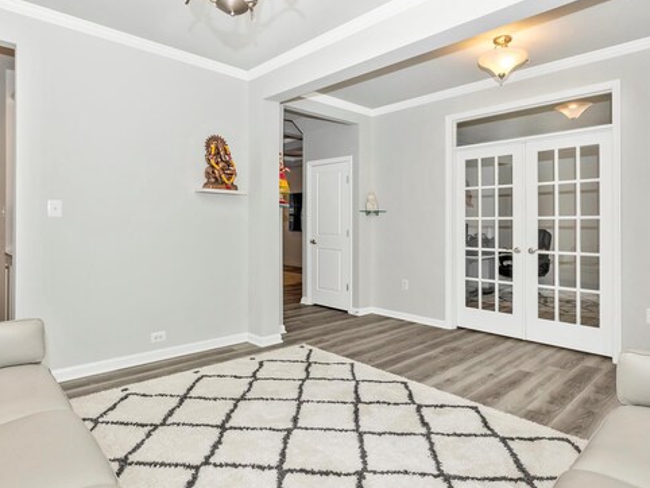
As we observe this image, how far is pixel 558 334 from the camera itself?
395cm

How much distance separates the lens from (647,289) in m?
3.34

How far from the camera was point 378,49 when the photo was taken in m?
2.79

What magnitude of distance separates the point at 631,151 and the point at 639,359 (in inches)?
96.1

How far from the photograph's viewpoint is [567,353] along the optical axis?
3758 mm

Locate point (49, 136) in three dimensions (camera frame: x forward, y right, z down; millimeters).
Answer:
(2884, -1910, -745)

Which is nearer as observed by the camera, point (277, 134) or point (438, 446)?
point (438, 446)

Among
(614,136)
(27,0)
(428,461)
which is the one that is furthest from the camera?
(614,136)

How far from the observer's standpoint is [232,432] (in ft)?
7.56

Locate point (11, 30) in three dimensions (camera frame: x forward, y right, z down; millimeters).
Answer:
(2709, -2056, -1403)

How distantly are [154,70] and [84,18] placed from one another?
58 centimetres

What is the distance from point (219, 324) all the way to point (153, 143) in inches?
65.9

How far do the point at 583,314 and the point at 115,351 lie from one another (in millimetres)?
3965

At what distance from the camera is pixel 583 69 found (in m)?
3.60

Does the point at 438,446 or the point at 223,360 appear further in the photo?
the point at 223,360

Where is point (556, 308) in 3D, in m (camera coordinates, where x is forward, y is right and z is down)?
(3.97, 2.16, 0.59)

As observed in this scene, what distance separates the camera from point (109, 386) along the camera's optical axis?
2935mm

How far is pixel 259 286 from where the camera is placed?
393 centimetres

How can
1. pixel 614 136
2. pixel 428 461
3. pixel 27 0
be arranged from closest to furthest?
1. pixel 428 461
2. pixel 27 0
3. pixel 614 136

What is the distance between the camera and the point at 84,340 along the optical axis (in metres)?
3.11

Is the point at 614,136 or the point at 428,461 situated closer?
the point at 428,461

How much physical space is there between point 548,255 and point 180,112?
11.8 feet

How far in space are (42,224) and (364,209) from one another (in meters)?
3.47
